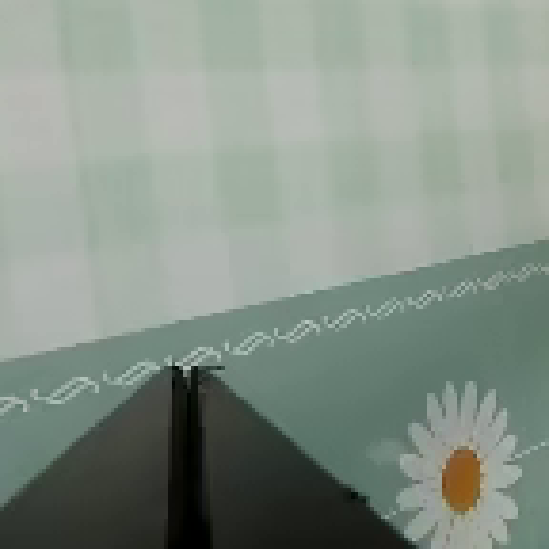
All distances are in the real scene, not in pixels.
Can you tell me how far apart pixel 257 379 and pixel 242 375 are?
0.40 inches

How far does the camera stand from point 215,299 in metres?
0.437

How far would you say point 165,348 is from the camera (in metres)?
0.417

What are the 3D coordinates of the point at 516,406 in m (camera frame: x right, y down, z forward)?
(0.154, 0.084, 0.602)

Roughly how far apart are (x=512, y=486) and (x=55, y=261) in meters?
0.354

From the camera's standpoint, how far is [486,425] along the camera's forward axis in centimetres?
57.9

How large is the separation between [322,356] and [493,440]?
6.33 inches

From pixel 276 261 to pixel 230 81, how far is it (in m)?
0.092

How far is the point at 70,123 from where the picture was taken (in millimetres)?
386

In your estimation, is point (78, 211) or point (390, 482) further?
point (390, 482)

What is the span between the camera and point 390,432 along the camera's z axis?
1.705 ft

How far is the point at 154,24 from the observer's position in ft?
1.368

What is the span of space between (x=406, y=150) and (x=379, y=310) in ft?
0.313

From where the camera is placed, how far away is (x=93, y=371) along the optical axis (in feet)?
1.282

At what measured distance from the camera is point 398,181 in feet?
1.737

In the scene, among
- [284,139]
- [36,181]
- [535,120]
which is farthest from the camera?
[535,120]

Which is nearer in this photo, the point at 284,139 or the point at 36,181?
the point at 36,181

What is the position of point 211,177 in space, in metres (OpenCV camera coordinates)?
(-0.030, -0.047, 0.438)

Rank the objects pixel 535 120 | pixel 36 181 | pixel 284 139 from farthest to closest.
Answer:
1. pixel 535 120
2. pixel 284 139
3. pixel 36 181

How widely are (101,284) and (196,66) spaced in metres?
0.116

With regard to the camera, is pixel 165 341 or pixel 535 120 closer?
pixel 165 341

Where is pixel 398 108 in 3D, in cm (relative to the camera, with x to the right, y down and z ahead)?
(7.1, -9.5, 53.1)

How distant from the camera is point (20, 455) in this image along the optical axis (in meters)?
0.366
